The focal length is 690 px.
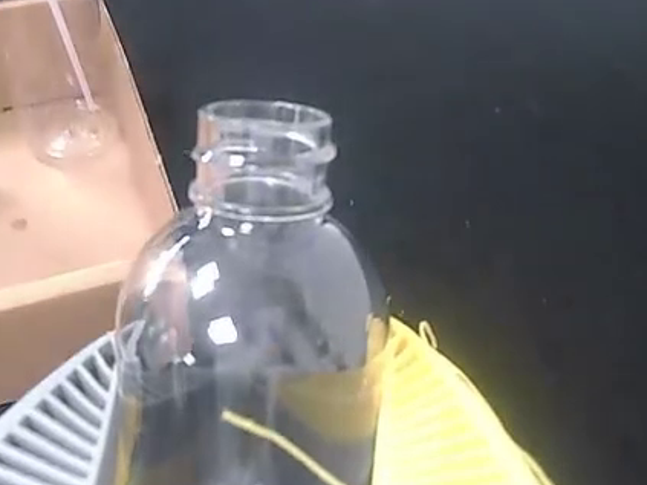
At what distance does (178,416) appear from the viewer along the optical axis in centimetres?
9.8

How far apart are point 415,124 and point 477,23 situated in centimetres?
10.0

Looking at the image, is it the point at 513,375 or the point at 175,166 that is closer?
the point at 513,375

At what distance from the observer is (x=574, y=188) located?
1.027 feet

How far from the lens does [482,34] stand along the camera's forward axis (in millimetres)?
389

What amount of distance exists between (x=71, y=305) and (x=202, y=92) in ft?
0.593

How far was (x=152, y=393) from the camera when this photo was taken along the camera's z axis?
0.325ft

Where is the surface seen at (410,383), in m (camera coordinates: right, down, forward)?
(0.013, 0.021, 0.109)

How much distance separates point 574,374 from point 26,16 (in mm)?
225

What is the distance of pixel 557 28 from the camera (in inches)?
15.72

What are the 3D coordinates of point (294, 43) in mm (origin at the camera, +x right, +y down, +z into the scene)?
(-16, -107, 373)

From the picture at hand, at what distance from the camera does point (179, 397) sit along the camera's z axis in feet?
0.319

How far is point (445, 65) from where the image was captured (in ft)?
1.210

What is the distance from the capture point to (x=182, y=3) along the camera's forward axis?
0.391m

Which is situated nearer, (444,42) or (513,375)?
(513,375)

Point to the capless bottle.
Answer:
(259, 227)

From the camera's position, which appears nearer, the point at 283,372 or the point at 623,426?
the point at 283,372

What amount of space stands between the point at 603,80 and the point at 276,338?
1.060 feet
